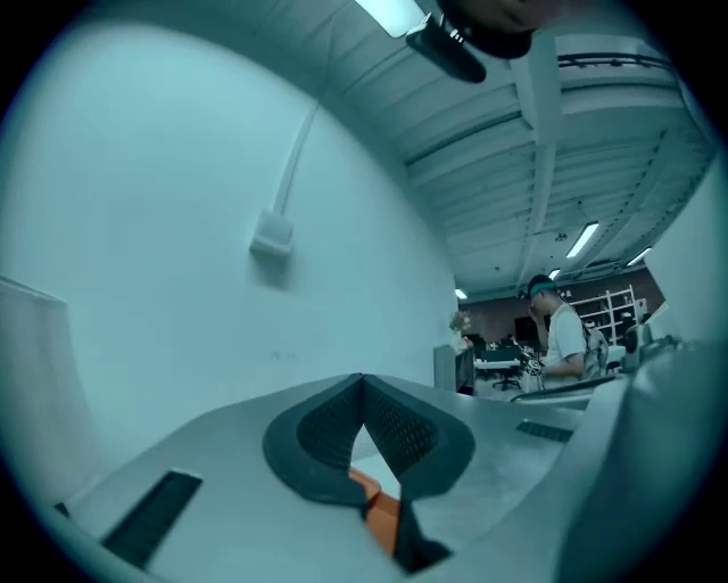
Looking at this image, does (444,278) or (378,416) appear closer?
(378,416)

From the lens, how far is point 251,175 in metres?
0.34

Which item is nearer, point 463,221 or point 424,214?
point 424,214

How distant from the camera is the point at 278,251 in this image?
1.146 ft

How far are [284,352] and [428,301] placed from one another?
93.4cm

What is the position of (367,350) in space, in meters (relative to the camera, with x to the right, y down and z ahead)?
(0.023, 0.198, 0.570)

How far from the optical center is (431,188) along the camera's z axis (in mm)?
1629

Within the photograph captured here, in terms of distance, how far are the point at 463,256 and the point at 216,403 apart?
11.649ft

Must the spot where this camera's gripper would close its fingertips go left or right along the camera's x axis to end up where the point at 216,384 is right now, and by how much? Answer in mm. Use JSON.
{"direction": "left", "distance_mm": 279}

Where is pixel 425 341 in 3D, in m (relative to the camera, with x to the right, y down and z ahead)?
(0.377, 0.284, 0.948)

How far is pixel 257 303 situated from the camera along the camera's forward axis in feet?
1.10

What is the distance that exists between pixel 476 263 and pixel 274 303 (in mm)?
3759

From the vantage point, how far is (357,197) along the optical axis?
26.13 inches

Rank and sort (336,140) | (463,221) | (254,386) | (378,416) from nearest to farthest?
(378,416) → (254,386) → (336,140) → (463,221)

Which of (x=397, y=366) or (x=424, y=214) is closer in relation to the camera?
(x=397, y=366)

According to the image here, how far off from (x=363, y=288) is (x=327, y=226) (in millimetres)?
242

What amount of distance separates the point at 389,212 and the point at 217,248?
0.80m

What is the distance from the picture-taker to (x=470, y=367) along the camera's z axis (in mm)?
1299

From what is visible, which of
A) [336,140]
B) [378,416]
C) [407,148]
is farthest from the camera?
[407,148]

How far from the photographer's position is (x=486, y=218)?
1928 mm

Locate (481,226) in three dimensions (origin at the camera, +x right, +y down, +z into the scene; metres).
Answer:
(1.721, -0.949, 2.080)

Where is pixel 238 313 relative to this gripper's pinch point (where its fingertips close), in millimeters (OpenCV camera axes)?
(-254, -10, 192)

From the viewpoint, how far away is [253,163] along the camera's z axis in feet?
1.13

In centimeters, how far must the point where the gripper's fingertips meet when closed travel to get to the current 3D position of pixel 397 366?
65.2

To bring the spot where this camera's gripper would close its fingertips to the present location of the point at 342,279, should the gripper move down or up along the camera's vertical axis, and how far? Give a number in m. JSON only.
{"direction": "up", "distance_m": 0.093}

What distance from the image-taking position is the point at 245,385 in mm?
283

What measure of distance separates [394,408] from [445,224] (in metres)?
2.58
